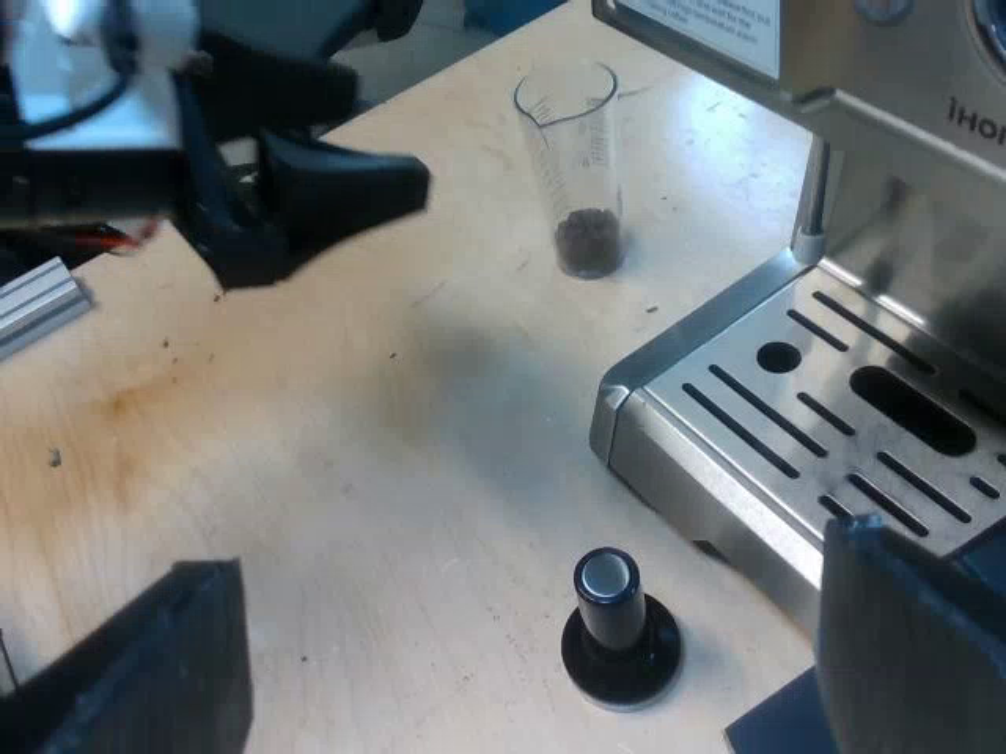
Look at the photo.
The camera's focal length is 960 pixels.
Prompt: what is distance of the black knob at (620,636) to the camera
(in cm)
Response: 37.1 cm

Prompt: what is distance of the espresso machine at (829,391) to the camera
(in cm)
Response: 40.6 cm

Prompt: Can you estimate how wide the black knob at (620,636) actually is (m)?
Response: 0.046 m

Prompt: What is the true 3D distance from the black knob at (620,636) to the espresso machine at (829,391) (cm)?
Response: 13.6 cm

